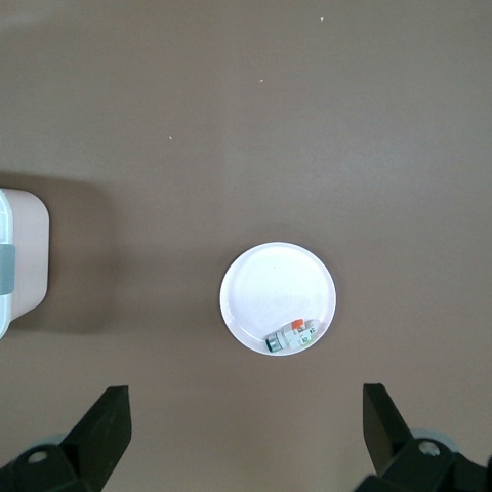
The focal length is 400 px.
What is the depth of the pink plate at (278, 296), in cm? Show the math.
Real size: about 18.5 cm
Edge pixels: (236, 258), (318, 340)
Size in pixels = sqrt((318 - 236)^2 + (340 - 258)^2) = 116 px
Depth = focal length * real size / size in pixels = 400 * 18.5 / 116 = 63.8 cm
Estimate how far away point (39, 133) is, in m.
0.630
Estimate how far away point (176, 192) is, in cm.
63.5
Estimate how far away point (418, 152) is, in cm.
61.8
